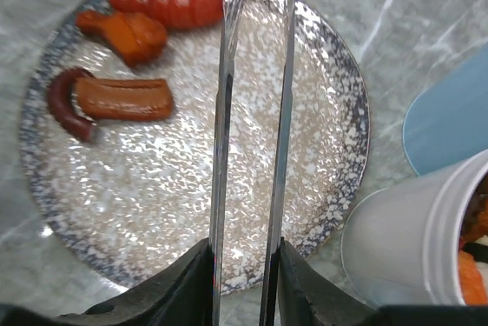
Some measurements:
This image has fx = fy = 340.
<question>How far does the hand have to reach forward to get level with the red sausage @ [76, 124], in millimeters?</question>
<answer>131</answer>
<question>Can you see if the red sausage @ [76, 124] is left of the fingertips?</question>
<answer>yes</answer>
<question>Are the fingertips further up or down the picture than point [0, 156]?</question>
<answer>down</answer>
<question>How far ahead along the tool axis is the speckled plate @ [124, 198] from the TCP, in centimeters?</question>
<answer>9.6</answer>
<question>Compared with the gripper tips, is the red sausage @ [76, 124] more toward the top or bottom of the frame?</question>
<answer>top</answer>
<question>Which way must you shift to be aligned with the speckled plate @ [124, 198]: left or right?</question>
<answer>left</answer>
